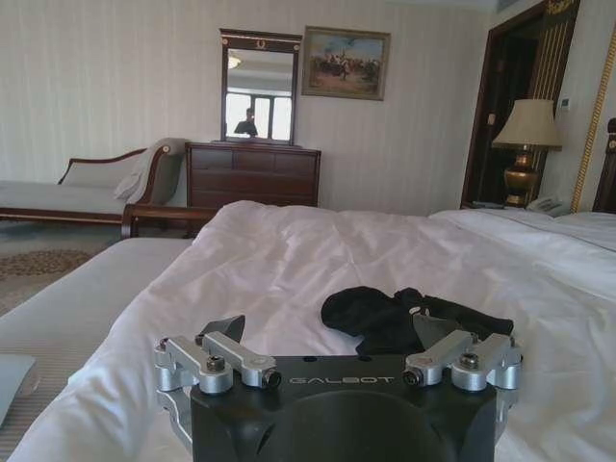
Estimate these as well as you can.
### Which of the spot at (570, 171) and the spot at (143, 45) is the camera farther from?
The spot at (143, 45)

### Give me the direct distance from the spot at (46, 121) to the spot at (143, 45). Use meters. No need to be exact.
1.2 m

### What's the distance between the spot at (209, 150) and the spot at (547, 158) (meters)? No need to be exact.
2.6 m

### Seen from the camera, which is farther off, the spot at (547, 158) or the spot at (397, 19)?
The spot at (397, 19)

